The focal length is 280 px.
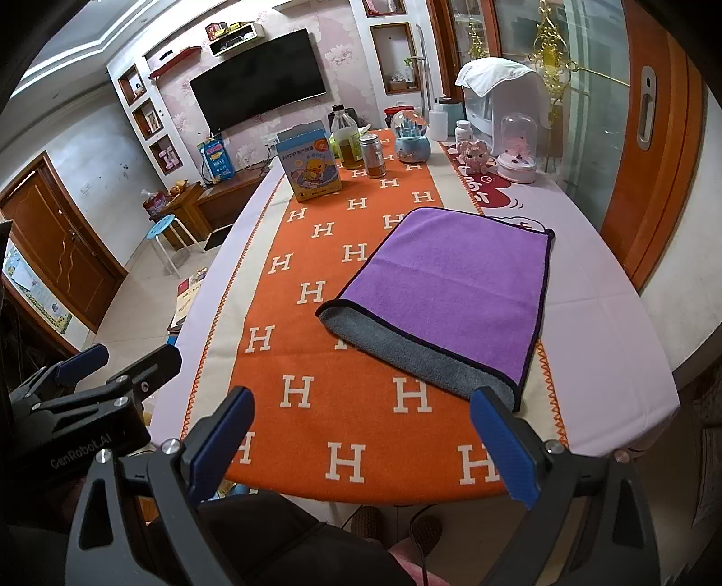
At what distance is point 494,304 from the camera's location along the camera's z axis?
0.359 m

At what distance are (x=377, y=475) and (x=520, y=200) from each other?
0.590 metres

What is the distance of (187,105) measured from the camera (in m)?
1.620

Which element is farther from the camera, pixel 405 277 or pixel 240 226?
pixel 240 226

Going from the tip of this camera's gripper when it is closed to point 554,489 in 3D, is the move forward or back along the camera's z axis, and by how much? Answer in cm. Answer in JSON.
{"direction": "back", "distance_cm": 8.0}

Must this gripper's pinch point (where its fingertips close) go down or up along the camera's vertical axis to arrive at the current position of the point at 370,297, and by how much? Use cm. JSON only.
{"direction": "up", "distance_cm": 5.4}

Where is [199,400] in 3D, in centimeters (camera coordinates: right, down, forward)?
(-26.0, 14.5, 36.7)

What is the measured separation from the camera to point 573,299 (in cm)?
33.6

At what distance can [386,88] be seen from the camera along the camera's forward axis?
163.9cm

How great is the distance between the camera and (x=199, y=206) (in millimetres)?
2150

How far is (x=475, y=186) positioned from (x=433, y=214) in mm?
172

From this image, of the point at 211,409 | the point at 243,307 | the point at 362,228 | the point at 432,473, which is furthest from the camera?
the point at 362,228

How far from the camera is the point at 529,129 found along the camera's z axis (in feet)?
1.480

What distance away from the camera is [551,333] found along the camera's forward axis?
0.315 metres

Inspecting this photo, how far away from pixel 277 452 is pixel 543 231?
577 millimetres

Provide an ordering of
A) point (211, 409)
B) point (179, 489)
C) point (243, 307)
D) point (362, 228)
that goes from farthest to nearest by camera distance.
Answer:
point (362, 228)
point (243, 307)
point (211, 409)
point (179, 489)

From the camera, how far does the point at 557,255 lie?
393 mm

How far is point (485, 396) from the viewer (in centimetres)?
10.1

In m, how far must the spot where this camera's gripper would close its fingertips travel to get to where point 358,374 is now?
0.222

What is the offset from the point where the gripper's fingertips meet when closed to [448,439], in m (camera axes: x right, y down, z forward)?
(0.094, 0.108, 0.143)

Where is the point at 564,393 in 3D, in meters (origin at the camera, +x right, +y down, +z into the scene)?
(0.249, 0.103, 0.263)

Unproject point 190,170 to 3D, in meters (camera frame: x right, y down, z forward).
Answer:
(-1.711, -1.390, 2.092)

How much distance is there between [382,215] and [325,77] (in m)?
2.007

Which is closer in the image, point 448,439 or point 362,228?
point 448,439

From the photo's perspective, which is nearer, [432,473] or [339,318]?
[432,473]

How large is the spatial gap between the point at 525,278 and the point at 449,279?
0.413ft

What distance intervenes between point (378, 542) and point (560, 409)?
2.553 feet
